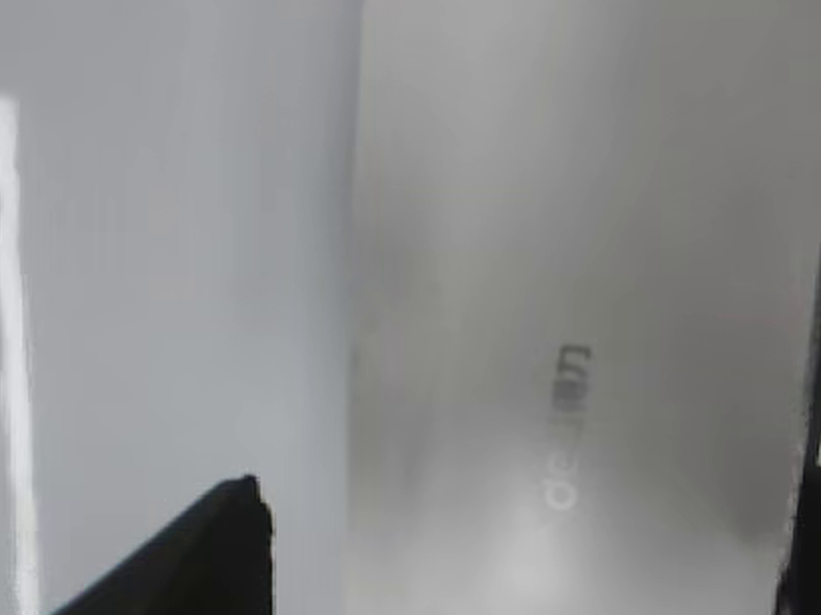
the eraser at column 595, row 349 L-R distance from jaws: 0.4 in right.
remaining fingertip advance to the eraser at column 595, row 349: 0.8 in.
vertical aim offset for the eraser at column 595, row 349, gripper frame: 0.6 in up.
